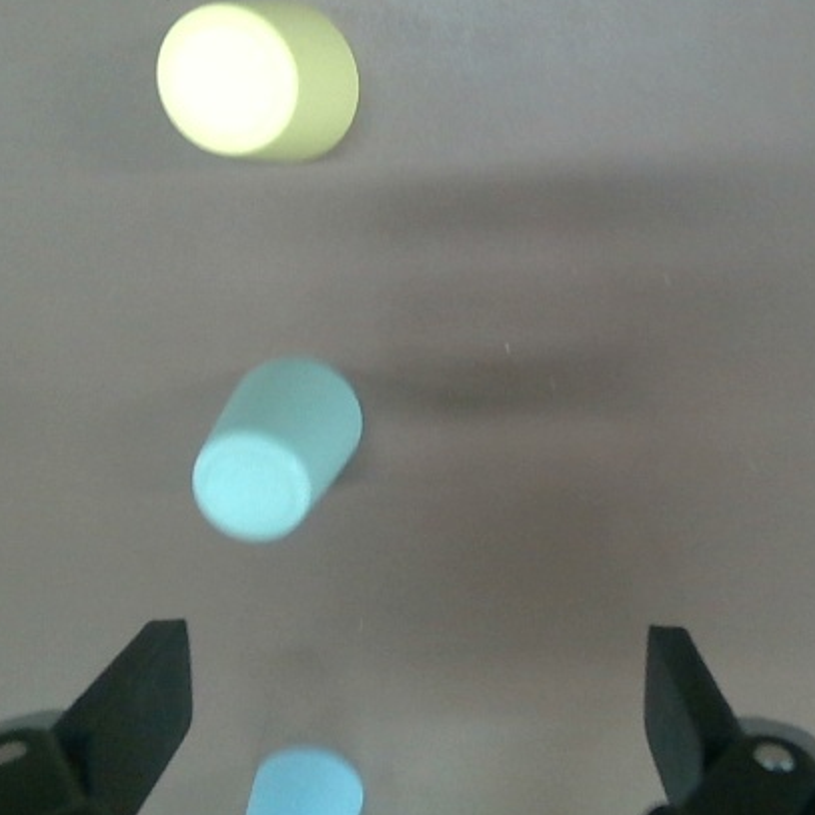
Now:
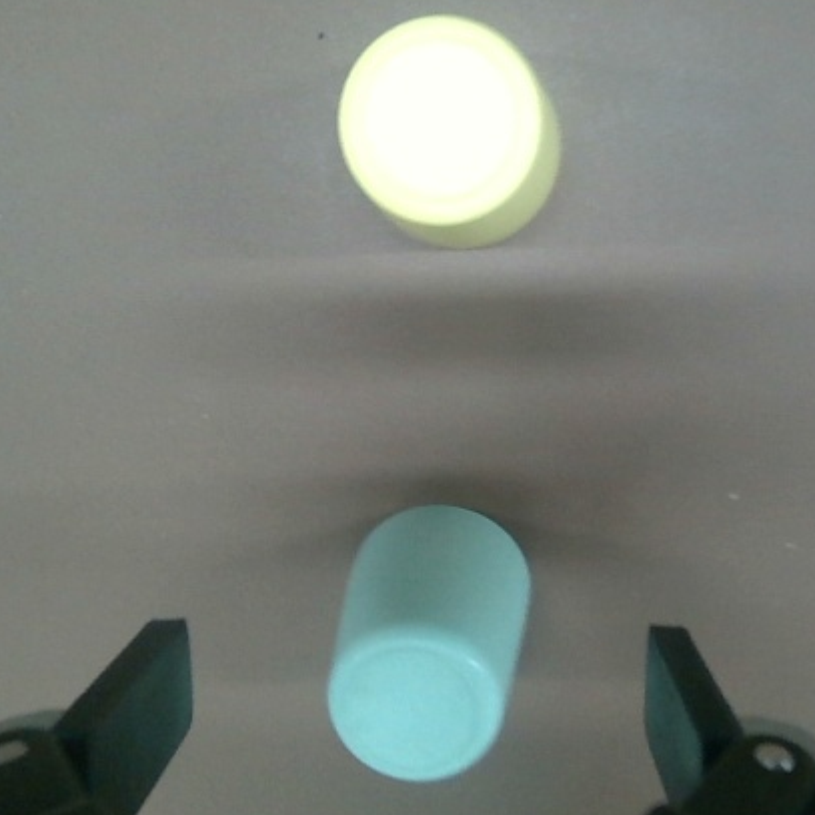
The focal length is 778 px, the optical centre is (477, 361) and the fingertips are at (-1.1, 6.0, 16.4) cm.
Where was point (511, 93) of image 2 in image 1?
[270, 61]
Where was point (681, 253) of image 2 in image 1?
[457, 163]
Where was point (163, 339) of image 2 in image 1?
[72, 235]
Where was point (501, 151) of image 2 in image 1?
[268, 101]
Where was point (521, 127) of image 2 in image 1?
[281, 83]
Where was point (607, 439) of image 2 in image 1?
[411, 308]
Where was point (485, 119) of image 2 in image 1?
[256, 79]
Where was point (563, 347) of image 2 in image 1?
[372, 238]
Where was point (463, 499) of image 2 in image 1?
[309, 353]
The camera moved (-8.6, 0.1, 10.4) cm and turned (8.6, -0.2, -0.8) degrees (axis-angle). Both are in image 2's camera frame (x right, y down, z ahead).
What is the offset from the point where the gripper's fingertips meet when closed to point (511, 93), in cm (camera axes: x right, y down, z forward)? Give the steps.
Match in image 1: (270, 61)
Lens distortion: small
Corrected for the turn = (270, 61) rotated by (-8.6, 0.2, 0.8) degrees = (285, 186)
Shift in x = 285 - 511 = -226 px
Pixels from centre = 285 - 477 = -192 px
Depth = (focal length * move right - pixels from centre * move ahead) / shift = (778 * (-8.6) - (-192) * 10.4) / (-226) = (-6690.8 - (-1996.8)) / (-226) = -4694 / (-226) = 20.8 cm
Right of the camera = (x - centre x) * depth / focal length = (511 - 477) * 20.8 / 778 = 0.9 cm
Down from the camera = (y - centre y) * depth / focal length = (93 - 361) * 20.8 / 778 = -7.2 cm
From the fingertips = (right, down, depth) - fingertips = (0.9, -7.2, 20.8) - (-1.1, 6.0, 16.4) = (2.0, -13.2, 4.4) cm
Between the fingers? no
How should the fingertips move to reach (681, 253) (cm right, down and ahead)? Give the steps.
Match in image 1: (457, 163)
Lens distortion: small
Corrected for the turn = (457, 163) rotated by (-8.6, 0.2, 0.8) degrees = (462, 283)
Shift in x = 462 - 681 = -219 px
Pixels from centre = 462 - 477 = -15 px
Depth = (focal length * move right - pixels from centre * move ahead) / shift = (778 * (-8.6) - (-15) * 10.4) / (-219) = (-6690.8 - (-156)) / (-219) = -6534.8 / (-219) = 29.8 cm
Right of the camera = (x - centre x) * depth / focal length = (681 - 477) * 29.8 / 778 = 7.8 cm
Down from the camera = (y - centre y) * depth / focal length = (253 - 361) * 29.8 / 778 = -4.1 cm
From the fingertips = (right, down, depth) - fingertips = (7.8, -4.1, 29.8) - (-1.1, 6.0, 16.4) = (8.9, -10.1, 13.4) cm
Between the fingers? no
